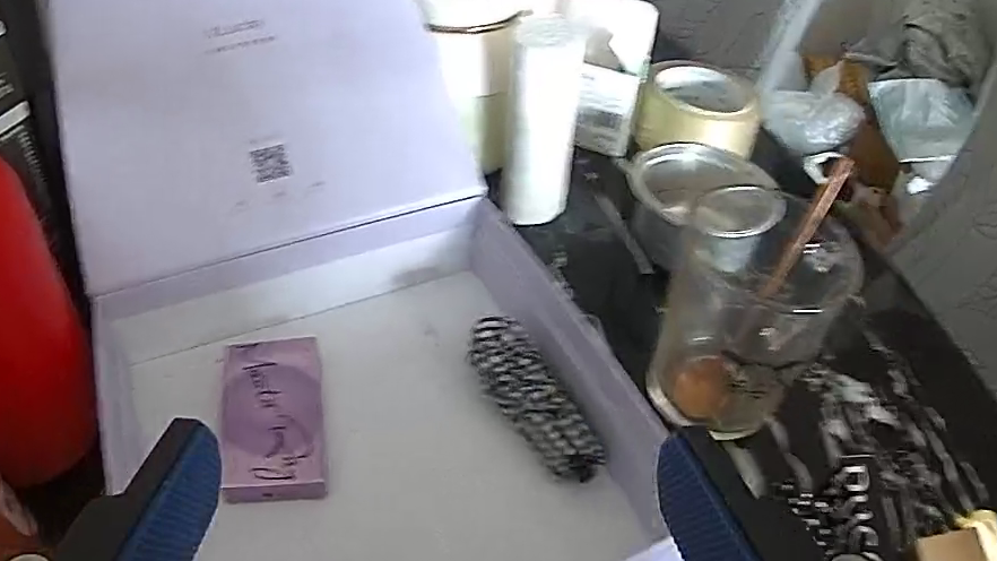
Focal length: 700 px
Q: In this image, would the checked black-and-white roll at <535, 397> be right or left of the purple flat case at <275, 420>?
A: right
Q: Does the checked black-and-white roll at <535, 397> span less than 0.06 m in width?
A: Yes.
